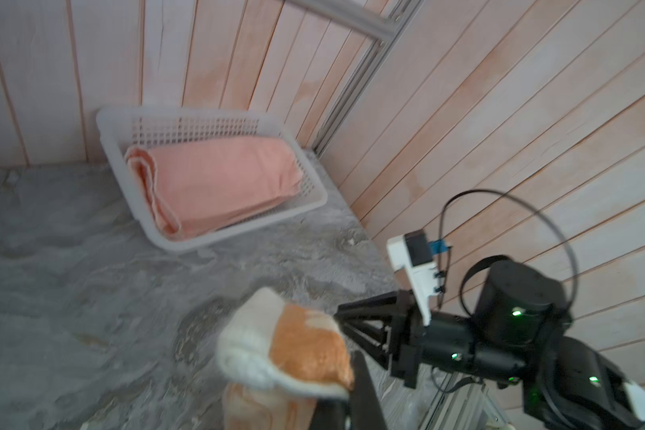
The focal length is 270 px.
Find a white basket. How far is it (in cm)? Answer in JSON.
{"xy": [143, 126], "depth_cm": 47.1}
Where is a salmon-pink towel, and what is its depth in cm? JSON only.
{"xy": [207, 183], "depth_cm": 52.4}
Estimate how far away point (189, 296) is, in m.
0.442
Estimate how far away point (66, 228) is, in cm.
39.8
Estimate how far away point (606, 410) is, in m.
0.241
